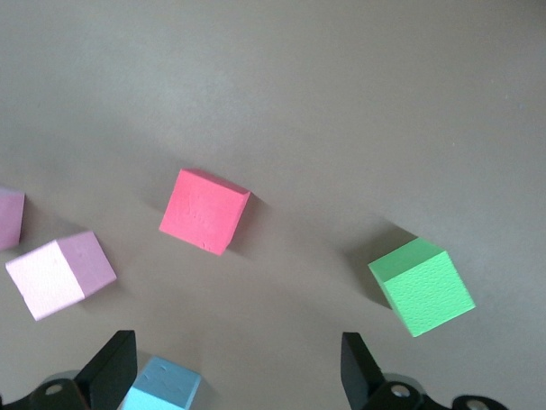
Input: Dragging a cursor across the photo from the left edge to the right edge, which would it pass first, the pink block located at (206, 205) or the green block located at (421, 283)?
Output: the pink block
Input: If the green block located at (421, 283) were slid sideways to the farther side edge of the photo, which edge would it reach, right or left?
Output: left
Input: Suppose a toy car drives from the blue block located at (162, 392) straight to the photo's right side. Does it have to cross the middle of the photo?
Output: yes
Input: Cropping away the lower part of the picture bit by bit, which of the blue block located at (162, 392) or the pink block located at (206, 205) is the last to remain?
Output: the pink block
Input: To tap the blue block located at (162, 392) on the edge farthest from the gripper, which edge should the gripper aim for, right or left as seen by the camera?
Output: left
